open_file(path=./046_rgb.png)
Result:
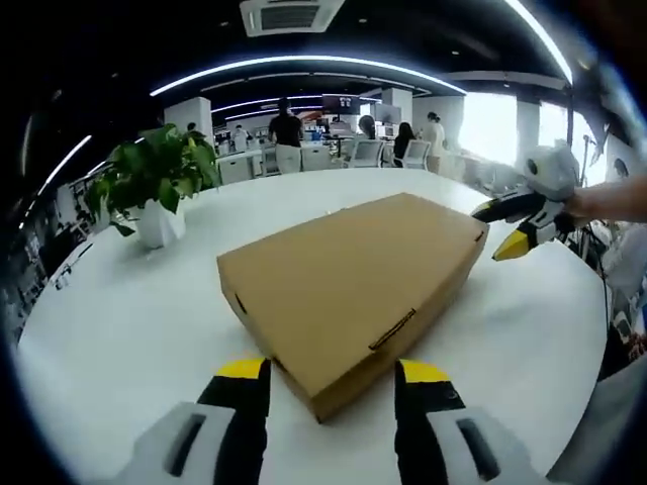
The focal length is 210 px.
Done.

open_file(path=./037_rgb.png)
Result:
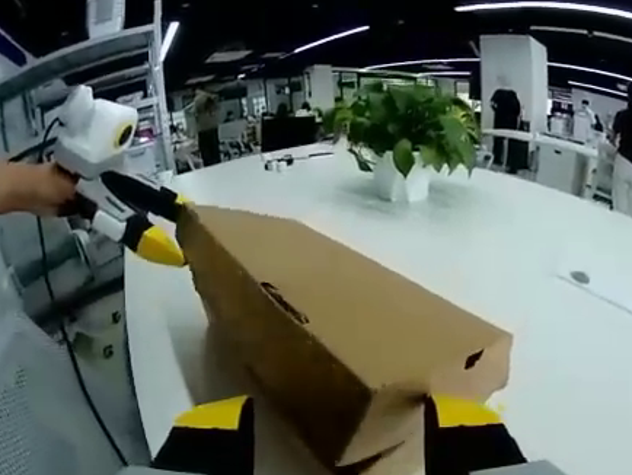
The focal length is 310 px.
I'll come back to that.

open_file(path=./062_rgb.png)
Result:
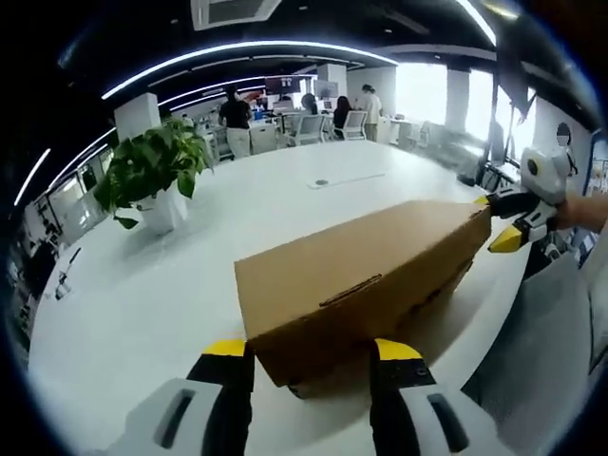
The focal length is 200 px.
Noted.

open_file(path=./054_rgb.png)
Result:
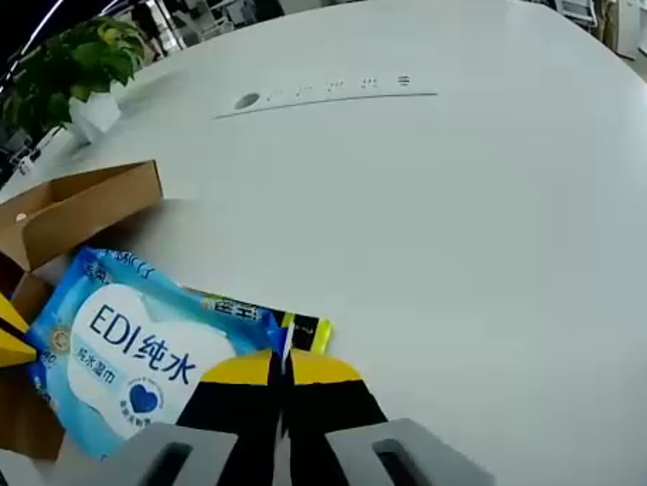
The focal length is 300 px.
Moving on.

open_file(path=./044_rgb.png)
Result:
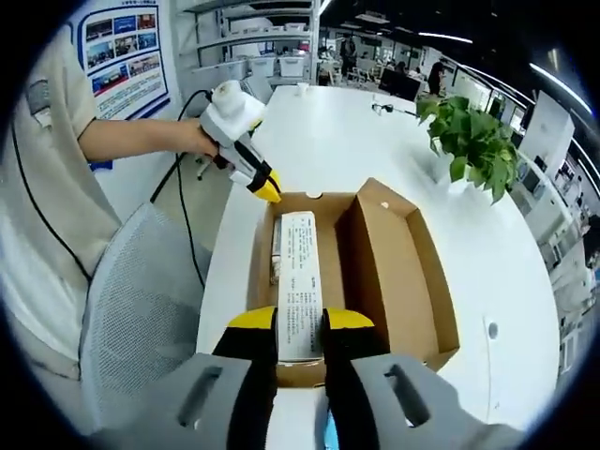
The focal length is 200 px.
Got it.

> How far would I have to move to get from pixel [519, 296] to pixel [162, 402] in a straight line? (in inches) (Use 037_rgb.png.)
18.0 in
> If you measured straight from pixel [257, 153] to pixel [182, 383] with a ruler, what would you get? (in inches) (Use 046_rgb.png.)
121.4 in
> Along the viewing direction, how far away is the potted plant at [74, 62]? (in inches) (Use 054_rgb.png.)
14.0 in
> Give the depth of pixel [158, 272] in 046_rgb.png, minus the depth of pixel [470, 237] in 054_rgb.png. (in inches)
5.5 in
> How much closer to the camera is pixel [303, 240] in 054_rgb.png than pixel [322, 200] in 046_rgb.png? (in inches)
14.4 in
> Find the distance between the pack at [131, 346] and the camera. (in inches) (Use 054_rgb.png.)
4.8 in
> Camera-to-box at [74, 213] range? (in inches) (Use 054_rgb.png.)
6.4 in
